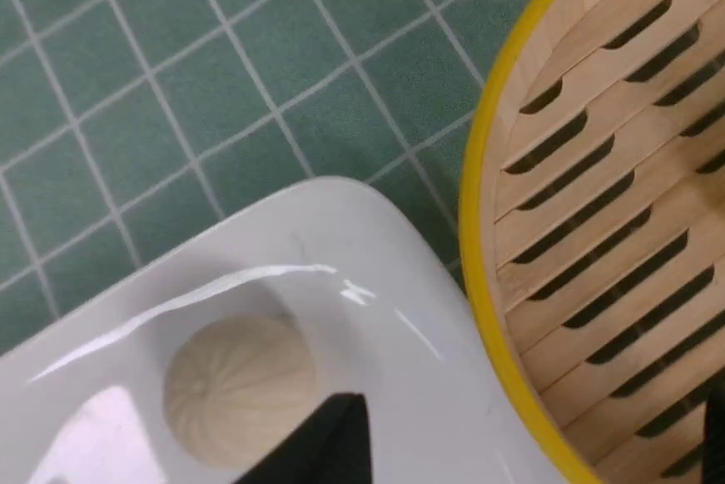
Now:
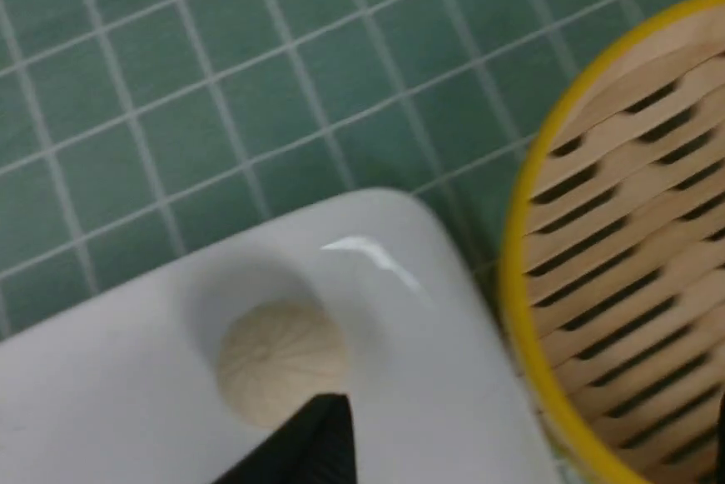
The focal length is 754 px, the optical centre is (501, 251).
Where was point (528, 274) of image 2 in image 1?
[512, 262]
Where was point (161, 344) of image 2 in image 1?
[128, 373]
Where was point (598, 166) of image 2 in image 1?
[583, 117]
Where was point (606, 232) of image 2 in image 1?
[606, 195]
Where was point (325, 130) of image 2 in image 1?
[274, 113]
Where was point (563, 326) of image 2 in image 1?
[568, 321]
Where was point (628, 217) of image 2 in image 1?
[631, 177]
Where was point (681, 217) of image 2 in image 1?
[700, 169]
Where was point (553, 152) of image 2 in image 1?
[525, 108]
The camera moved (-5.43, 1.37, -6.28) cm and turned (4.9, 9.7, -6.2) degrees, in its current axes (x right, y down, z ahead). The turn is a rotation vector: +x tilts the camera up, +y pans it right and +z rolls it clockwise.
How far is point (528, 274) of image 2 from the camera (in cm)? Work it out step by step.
Match in image 1: (512, 262)
Lens distortion: small
Without the rotation = (512, 262) rotated by (-4.9, -9.7, 6.2) degrees = (378, 321)
Shift in x = 378 − 528 = -150 px
Pixels from centre = 378 − 501 = -123 px
Depth = (focal length × move right − pixels from centre × move ahead) ÷ shift = (754 × (-5.43) − (-123) × (-6.28)) ÷ (-150) = (-4094.22 − 772.44) ÷ (-150) = -4866.66 ÷ (-150) = 32.4 cm
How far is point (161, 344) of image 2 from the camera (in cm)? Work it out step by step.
Match in image 1: (128, 373)
Lens distortion: small
Without the rotation = (128, 373) rotated by (-4.9, -9.7, 6.2) degrees = (-72, 404)
Shift in x = -72 − 161 = -233 px
Pixels from centre = -72 − 501 = -573 px
Depth = (focal length × move right − pixels from centre × move ahead) ÷ shift = (754 × (-5.43) − (-573) × (-6.28)) ÷ (-233) = (-4094.22 − 3598.44) ÷ (-233) = -7692.66 ÷ (-233) = 33.0 cm
